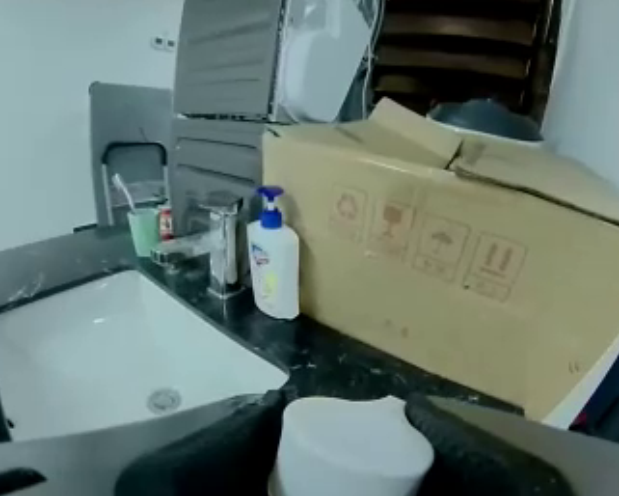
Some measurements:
Point 612,226 and the cardboard box at 494,261 are 11.9 cm apart.
The image puts the cardboard box at 494,261 at a depth of 26.1 cm.
When point 587,230 and point 386,248 are compared by camera distance, the farther is point 386,248.
Measured point to point, point 386,248 and point 587,230 are 21.3 cm apart.
The depth of point 411,383 is 34.7 cm.
Relative to the camera, point 554,29 is deeper than point 612,226 by 102.0 cm.
The range from the camera to point 371,168 is 31.7 cm.
Relative to the camera, point 614,248 sits at a depth of 18.3 cm.
